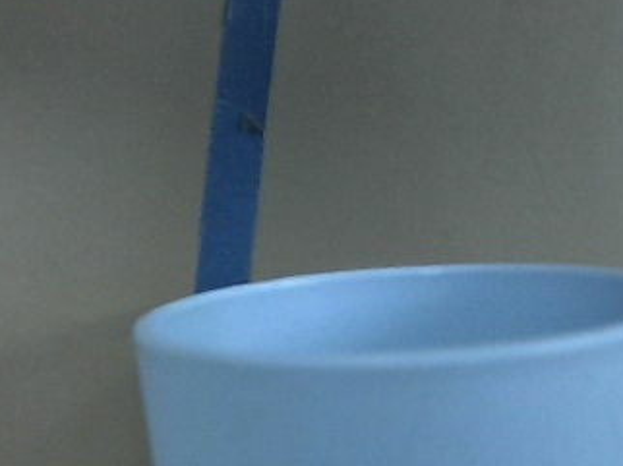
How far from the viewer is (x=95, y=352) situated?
16.8 cm

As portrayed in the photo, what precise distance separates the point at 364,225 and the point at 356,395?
0.159 feet

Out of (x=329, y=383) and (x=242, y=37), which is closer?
(x=329, y=383)

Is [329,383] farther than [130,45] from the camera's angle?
No

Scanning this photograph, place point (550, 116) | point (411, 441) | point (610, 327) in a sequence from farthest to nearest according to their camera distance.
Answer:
point (550, 116), point (610, 327), point (411, 441)

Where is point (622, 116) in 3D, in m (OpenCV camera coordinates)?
(0.061, -0.023, 0.178)

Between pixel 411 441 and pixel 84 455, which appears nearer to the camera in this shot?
pixel 411 441

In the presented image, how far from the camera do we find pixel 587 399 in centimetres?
14.4

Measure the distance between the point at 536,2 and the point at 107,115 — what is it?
8.6 cm

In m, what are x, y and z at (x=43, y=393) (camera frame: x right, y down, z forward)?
(-0.050, 0.030, 0.167)

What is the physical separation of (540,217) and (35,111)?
0.098 metres

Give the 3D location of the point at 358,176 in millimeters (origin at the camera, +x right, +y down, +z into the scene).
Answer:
(9, -11, 173)

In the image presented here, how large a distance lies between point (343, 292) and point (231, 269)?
0.022 m

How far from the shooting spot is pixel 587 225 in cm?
17.7

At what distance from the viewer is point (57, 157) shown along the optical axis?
0.168 meters

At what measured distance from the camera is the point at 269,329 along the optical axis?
0.168 m

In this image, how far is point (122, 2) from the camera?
17.0cm

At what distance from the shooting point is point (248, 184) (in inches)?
6.74

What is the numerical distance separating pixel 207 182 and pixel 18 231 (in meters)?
0.036

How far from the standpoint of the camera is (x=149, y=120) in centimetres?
17.0

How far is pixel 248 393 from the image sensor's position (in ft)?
0.453

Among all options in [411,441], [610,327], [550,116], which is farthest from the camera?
[550,116]

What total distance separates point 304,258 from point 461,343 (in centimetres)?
3.4
